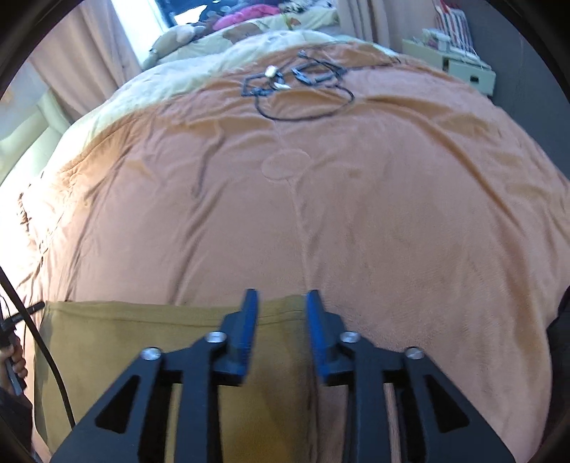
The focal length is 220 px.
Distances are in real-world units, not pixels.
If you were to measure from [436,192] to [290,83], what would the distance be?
0.350m

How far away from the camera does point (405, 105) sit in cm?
23.3

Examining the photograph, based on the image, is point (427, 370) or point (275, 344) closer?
point (427, 370)

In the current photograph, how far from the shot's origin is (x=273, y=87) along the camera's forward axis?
1.176 feet

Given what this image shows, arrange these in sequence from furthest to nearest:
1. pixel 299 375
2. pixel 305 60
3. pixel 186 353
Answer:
pixel 305 60
pixel 299 375
pixel 186 353

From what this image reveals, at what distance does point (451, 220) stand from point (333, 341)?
0.516ft

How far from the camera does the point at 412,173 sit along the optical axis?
185mm

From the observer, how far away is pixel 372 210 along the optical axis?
0.180 metres

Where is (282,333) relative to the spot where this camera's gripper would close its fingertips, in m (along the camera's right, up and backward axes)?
(0.002, -0.028, -0.011)

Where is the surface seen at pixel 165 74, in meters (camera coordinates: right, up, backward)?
(-0.446, 0.635, -0.622)

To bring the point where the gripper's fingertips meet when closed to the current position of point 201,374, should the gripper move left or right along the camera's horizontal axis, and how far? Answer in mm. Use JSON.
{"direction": "left", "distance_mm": 26}

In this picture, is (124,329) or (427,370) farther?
(124,329)

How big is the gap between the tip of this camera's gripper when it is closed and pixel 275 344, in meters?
0.037

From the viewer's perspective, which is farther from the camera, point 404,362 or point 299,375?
point 299,375

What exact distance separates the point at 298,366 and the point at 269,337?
28 millimetres

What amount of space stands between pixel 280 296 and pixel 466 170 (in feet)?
0.746

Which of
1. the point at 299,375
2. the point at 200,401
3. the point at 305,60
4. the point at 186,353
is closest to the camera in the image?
the point at 200,401

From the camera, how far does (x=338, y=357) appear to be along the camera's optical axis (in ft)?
0.247

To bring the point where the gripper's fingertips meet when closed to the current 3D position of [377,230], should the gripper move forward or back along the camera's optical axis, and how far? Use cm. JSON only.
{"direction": "forward", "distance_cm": 4.0}

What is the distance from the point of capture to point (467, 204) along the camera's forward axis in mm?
152

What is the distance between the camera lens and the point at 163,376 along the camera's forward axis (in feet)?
0.204

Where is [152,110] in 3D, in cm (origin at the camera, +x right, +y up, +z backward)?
(-35.5, 35.4, -48.3)

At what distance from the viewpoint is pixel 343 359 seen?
7.3 centimetres

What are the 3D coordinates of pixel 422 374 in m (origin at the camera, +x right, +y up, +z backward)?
(0.050, -0.048, -0.055)

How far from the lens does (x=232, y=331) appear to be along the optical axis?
8.5 cm

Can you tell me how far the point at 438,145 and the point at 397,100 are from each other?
3.97 inches
